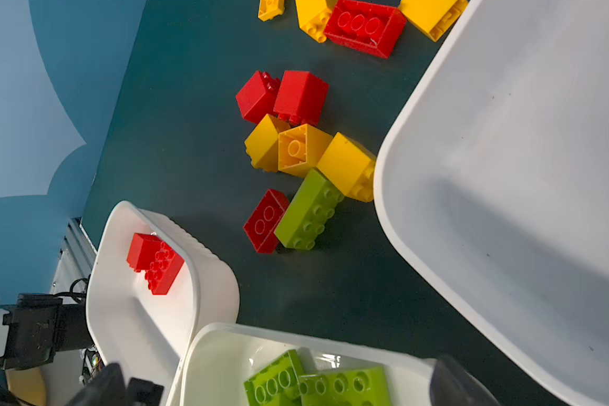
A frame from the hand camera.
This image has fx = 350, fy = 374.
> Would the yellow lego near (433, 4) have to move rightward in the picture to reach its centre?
no
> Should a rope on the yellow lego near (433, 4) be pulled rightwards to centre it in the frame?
no
